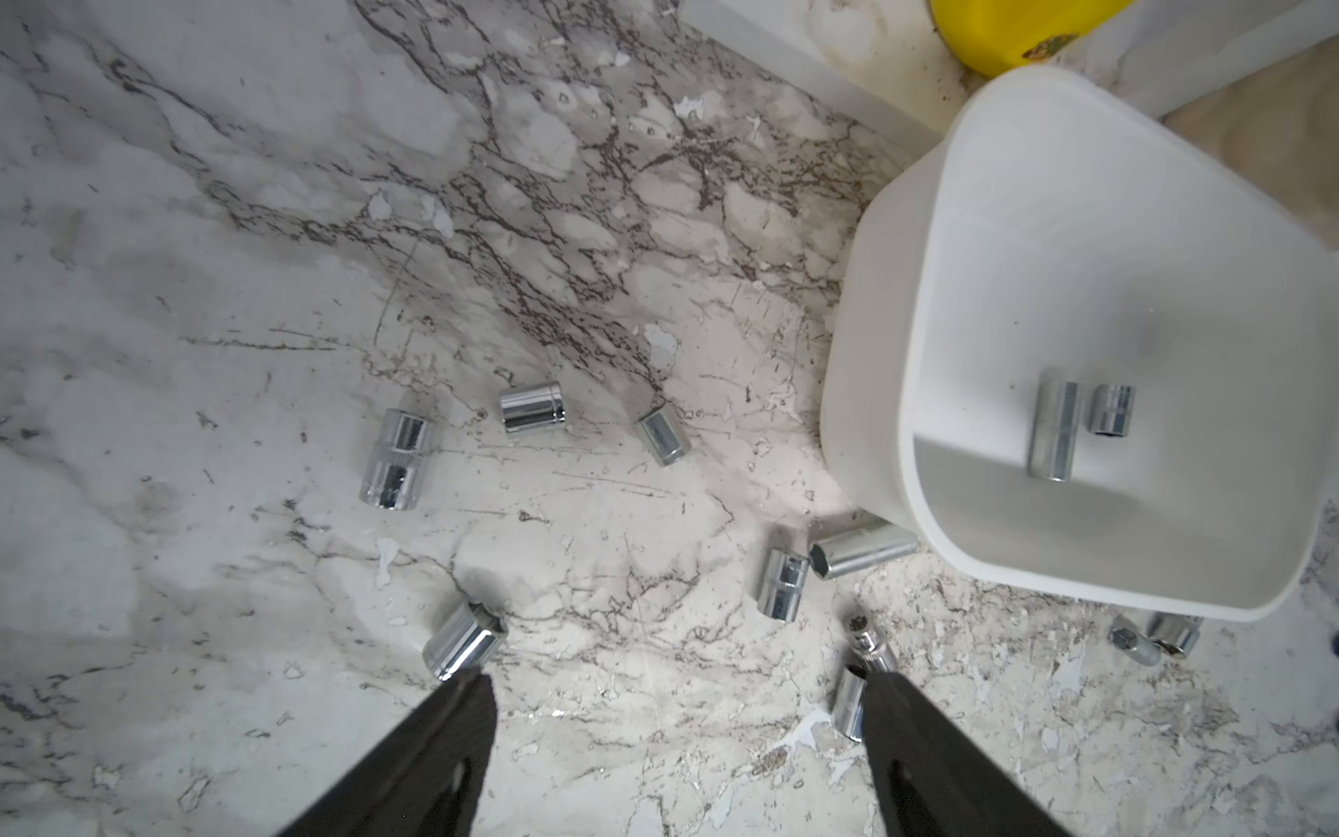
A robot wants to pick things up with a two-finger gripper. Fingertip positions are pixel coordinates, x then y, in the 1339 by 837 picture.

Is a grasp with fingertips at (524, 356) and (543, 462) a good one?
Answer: Yes

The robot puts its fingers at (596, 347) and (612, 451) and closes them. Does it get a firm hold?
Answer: No

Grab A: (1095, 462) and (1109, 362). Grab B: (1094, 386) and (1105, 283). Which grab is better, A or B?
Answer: A

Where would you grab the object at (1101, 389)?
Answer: [[1084, 476], [1116, 349]]

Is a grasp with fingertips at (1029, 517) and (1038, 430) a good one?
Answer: No

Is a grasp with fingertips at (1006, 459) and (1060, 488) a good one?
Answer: Yes

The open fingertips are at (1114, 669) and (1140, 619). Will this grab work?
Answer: Yes

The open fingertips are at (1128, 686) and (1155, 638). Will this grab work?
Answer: No

